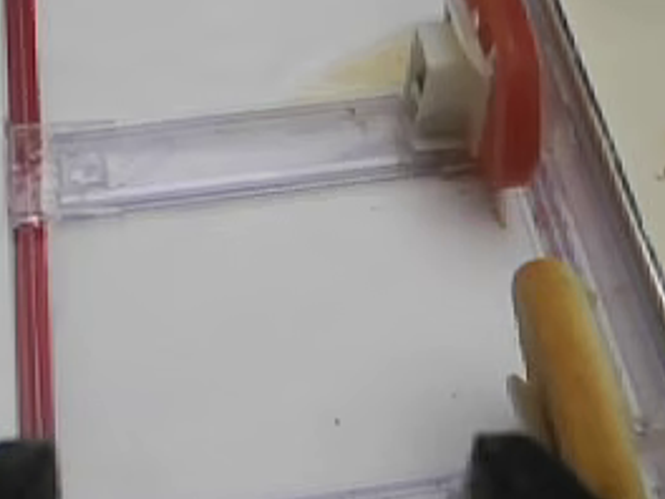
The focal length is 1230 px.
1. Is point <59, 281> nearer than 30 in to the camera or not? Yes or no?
yes
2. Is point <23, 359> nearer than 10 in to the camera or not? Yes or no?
no
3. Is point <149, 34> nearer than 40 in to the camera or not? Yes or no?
yes
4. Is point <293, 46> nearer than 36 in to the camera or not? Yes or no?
yes
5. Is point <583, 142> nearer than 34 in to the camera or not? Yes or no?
yes
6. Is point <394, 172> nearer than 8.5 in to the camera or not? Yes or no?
no
